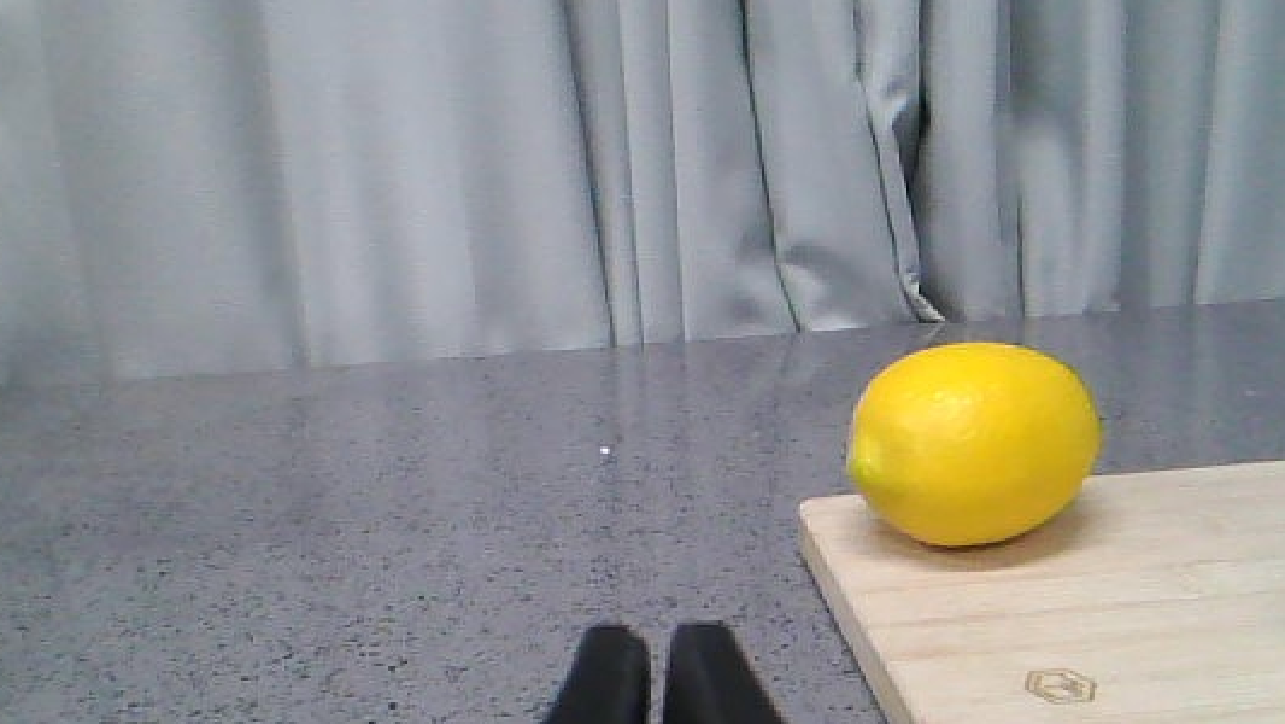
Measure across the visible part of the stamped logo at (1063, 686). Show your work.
True span ≈ 1.7 cm
Endpoints: (1025, 686), (1095, 686)
Apparent span = 1095 − 1025 = 70 px
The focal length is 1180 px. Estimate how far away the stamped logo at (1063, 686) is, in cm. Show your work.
Distance from the camera = focal length × true span ÷ apparent span = 1180 × 1.7 ÷ 70 = 28.7 cm
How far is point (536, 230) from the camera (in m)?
0.727
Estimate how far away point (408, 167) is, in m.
0.719
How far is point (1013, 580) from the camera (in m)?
0.360
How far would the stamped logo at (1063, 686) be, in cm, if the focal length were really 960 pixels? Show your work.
Distance from the camera = focal length × true span ÷ apparent span = 960 × 1.7 ÷ 70 = 23.3 cm
